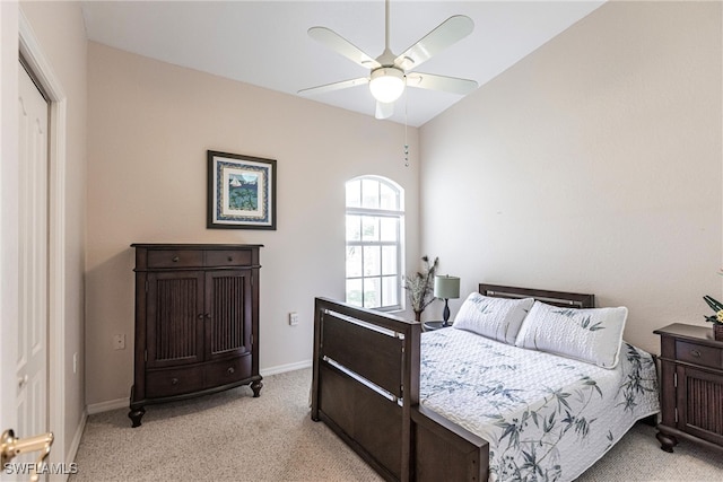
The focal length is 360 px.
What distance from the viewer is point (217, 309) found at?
2.93 metres

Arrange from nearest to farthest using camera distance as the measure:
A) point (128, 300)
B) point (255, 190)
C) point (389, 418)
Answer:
point (389, 418) → point (128, 300) → point (255, 190)

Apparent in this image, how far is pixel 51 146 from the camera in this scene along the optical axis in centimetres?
192

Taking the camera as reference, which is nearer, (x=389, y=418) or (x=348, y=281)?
(x=389, y=418)

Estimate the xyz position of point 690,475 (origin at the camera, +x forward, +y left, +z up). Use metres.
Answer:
(2.09, -1.93, -1.38)

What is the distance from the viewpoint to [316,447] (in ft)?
7.75

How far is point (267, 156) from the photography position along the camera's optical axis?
3.68m

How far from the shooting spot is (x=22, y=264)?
4.73 ft

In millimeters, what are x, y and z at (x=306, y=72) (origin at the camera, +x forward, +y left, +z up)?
(3445, 531, 1630)

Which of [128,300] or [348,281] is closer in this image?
[128,300]

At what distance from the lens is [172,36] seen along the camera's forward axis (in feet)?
9.43

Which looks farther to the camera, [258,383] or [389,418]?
[258,383]

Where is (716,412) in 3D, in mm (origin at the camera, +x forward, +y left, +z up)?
(2150, -2148, -1038)

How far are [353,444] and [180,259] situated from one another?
186 centimetres

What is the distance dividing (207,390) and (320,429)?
38.8 inches

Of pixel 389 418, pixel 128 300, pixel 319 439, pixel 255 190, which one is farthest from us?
pixel 255 190

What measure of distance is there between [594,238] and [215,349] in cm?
332

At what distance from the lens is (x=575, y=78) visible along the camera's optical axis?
3.16 m

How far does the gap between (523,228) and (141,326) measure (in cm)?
348

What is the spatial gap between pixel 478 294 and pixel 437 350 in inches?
43.7

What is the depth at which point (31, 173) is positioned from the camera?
5.16 feet

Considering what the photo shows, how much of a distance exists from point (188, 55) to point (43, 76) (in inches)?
67.6

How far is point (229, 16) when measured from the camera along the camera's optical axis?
8.82 feet
